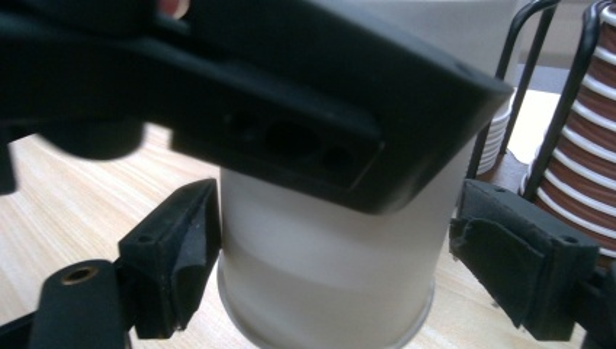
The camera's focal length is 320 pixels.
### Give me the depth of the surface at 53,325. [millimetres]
49

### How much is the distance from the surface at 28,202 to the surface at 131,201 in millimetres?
100

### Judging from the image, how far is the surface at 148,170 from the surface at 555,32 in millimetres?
1503

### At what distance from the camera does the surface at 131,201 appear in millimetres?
269

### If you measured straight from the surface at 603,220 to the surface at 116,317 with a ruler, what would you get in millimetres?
222

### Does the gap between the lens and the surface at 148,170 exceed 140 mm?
Yes.

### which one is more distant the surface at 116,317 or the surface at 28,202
surface at 28,202

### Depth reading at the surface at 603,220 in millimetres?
168

